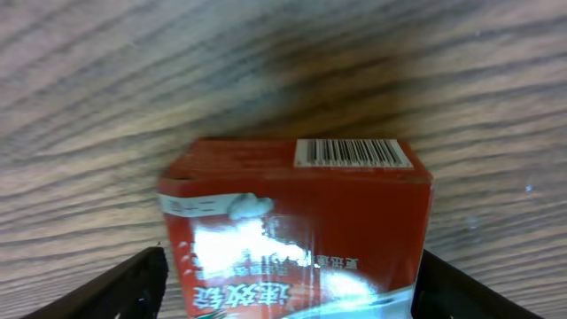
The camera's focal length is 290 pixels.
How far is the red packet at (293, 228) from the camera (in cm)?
7.2
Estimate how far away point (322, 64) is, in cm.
8.9
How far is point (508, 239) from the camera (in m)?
0.106
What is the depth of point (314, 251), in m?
0.072
